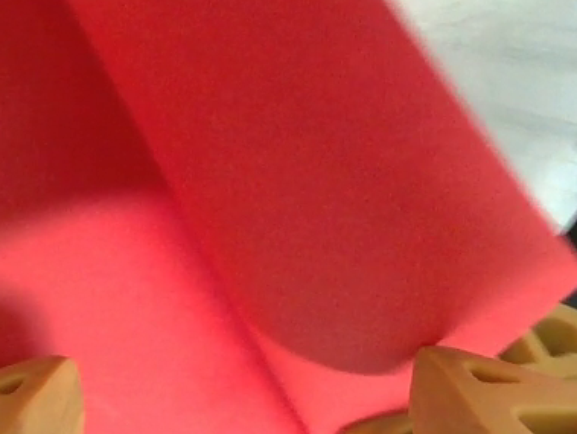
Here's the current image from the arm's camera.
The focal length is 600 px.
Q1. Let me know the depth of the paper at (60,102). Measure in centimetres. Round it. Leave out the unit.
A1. 8

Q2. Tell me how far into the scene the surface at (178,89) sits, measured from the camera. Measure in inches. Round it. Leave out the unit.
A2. 3

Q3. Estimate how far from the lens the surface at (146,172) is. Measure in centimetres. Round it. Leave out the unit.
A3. 9

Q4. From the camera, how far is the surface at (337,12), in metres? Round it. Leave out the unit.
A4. 0.08

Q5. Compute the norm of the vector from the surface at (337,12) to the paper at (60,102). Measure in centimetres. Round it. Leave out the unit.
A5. 4

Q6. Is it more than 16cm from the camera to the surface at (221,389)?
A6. No.

